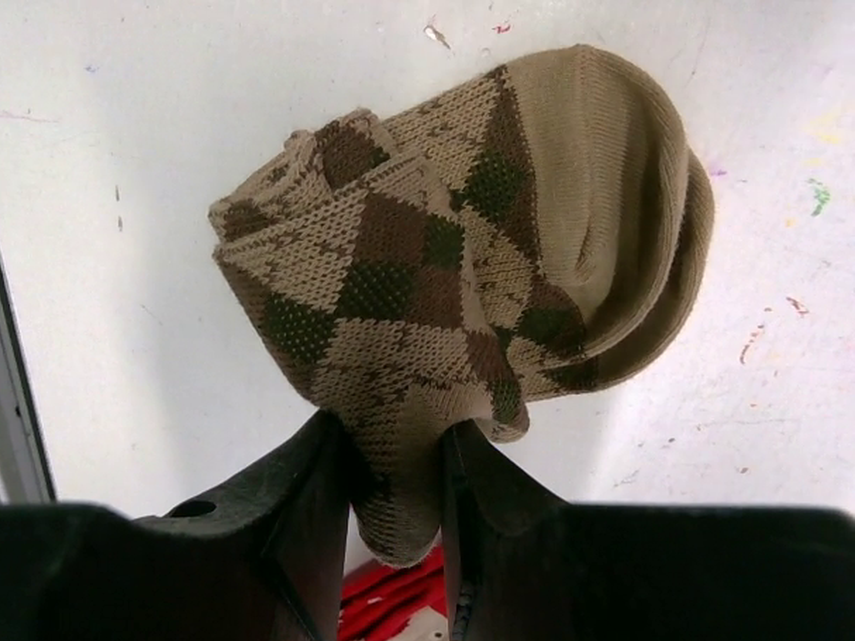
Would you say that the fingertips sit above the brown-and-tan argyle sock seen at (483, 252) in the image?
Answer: no
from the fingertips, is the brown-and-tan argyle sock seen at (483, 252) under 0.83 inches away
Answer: no
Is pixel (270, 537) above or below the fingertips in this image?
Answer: below
